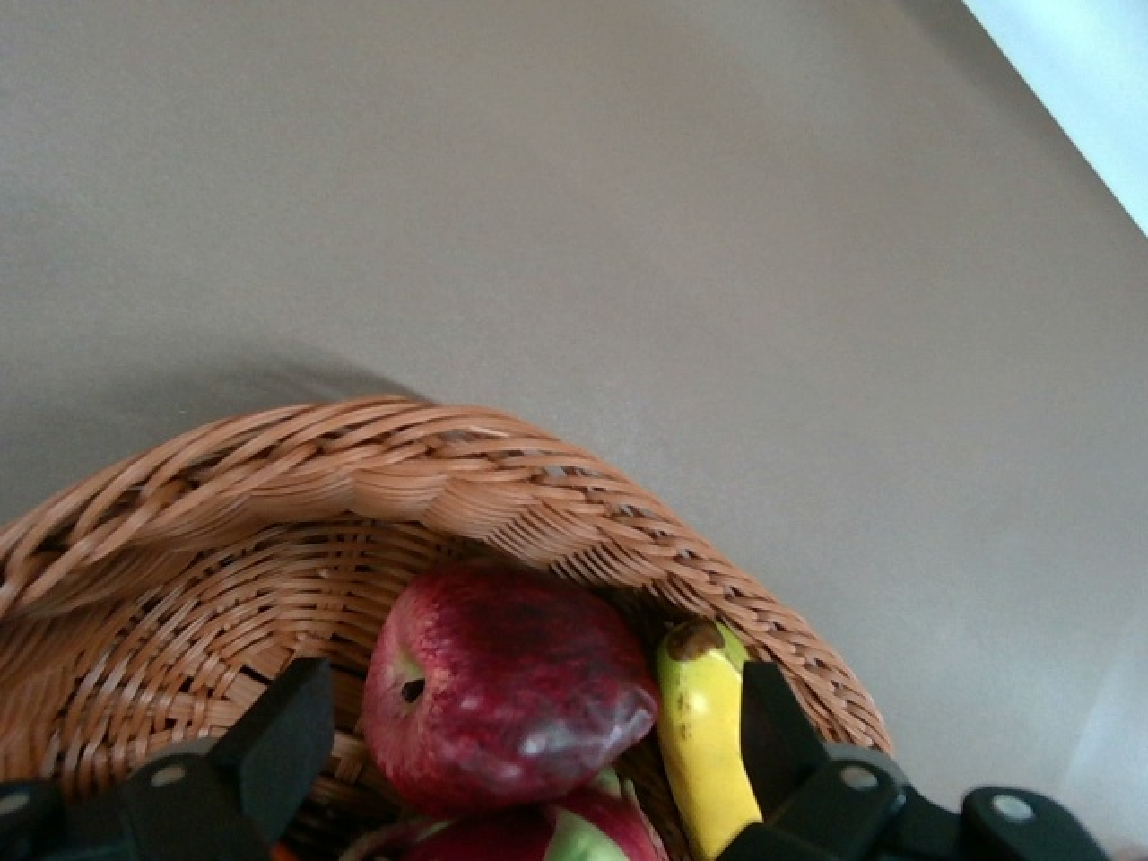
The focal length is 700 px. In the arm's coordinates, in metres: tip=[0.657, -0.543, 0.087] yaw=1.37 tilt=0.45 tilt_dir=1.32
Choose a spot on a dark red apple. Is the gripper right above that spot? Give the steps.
Dark red apple: at (501, 691)
Spot straight below the gripper: (506, 667)
Gap right in the image: about -0.003 m
Gap up in the image: about -0.006 m
Image right, in the arm's axes = (cos(yaw), sin(yaw)) = (cos(1.37), sin(1.37)) = (0.199, 0.980)
Image up, in the arm's axes = (-sin(yaw), cos(yaw)) = (-0.980, 0.199)
Move = gap right * image right + gap up * image up = -0.003 * (0.199, 0.980) + (-0.006) * (-0.980, 0.199) = (0.005, -0.004) m
New position = tip + move = (0.657, -0.543) + (0.005, -0.004) = (0.662, -0.547) m
Distance to move = sqrt(0.005^2 + (-0.004)^2) = 0.006 m
Lined up (within 0.02 m)? 0.006 < 0.02, so yes
